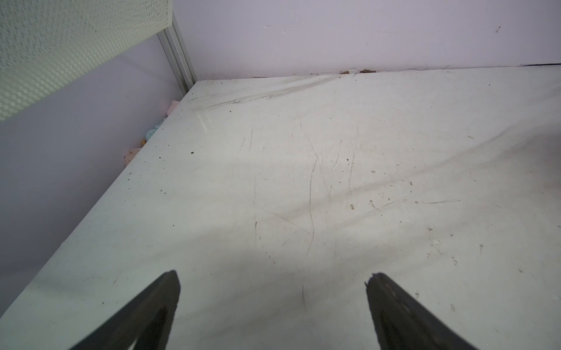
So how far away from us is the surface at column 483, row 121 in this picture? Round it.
25 cm
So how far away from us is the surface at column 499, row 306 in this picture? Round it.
13 cm
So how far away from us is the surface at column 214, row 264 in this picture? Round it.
17 cm
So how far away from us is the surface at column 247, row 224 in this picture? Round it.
20 cm
